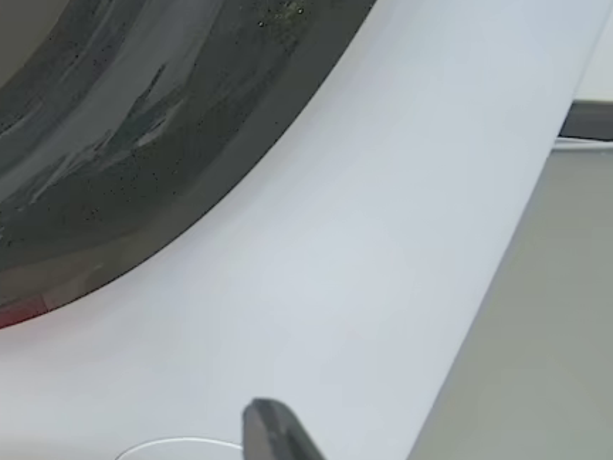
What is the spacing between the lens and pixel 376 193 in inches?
10.50

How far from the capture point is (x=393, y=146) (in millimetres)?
255

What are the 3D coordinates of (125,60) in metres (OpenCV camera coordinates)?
(-0.053, -0.051, 0.208)

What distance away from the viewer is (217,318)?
307 mm

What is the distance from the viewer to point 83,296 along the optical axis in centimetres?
27.4

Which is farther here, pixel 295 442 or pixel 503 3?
pixel 503 3

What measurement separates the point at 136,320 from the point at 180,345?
0.026 meters

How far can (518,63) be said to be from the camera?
0.787 ft

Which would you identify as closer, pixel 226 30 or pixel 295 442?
pixel 295 442

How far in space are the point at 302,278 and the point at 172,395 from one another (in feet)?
0.342

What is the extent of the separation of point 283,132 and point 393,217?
65mm

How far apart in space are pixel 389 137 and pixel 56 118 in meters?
0.111

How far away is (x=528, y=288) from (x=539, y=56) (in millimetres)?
469

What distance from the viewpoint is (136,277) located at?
0.288m

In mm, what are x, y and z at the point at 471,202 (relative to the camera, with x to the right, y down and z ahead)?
(55, -8, 271)

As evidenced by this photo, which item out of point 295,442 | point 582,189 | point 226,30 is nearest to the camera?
point 295,442

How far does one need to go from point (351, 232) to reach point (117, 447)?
0.199 meters

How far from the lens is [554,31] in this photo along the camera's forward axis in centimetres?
23.5

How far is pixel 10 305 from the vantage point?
0.269 m

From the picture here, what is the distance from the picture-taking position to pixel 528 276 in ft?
2.265

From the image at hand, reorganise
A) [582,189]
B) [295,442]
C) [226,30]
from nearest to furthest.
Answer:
[295,442] → [226,30] → [582,189]

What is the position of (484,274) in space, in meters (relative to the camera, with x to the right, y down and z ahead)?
(0.065, 0.019, 0.294)
